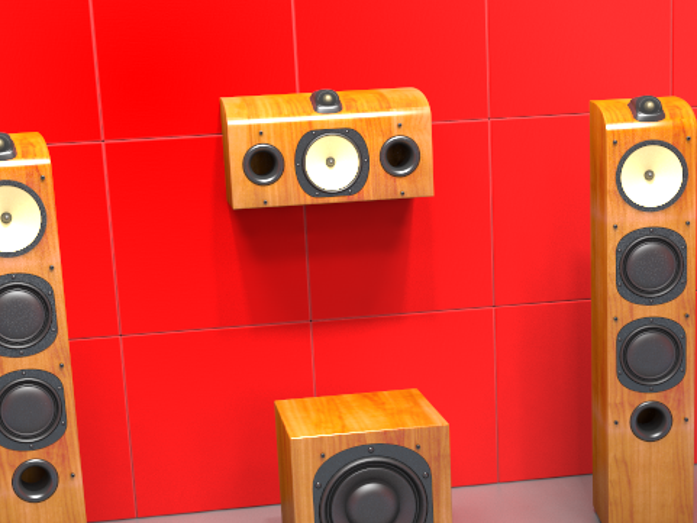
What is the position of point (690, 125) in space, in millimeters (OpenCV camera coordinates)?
(769, -304, 2926)

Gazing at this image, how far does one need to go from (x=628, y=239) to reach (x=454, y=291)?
2.04 ft

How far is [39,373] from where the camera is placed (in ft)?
9.08

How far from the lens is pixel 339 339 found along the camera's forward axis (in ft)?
11.2

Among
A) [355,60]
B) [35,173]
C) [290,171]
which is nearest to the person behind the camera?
[35,173]

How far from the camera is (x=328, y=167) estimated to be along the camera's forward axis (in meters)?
3.15

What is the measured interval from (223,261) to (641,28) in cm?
125

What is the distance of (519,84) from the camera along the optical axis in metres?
3.41

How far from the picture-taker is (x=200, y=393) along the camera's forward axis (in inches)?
133

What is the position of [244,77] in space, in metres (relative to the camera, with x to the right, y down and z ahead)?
(-0.26, -0.46, 3.29)

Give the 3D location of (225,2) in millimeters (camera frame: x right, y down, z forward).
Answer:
(-307, -643, 3261)

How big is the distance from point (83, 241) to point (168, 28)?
1.89 ft

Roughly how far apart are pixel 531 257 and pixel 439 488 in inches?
33.3

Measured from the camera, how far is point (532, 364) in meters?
3.51

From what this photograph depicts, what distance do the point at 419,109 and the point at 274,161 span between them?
373mm

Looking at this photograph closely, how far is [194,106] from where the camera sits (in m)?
3.28

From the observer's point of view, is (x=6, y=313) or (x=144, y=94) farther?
(x=144, y=94)

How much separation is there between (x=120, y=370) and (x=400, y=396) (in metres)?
0.76

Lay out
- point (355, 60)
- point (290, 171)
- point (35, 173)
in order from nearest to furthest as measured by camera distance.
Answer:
point (35, 173) → point (290, 171) → point (355, 60)

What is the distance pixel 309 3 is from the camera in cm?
329

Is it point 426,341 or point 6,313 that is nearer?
point 6,313

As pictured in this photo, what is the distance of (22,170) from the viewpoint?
2.71 metres

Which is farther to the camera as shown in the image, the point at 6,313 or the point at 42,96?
the point at 42,96
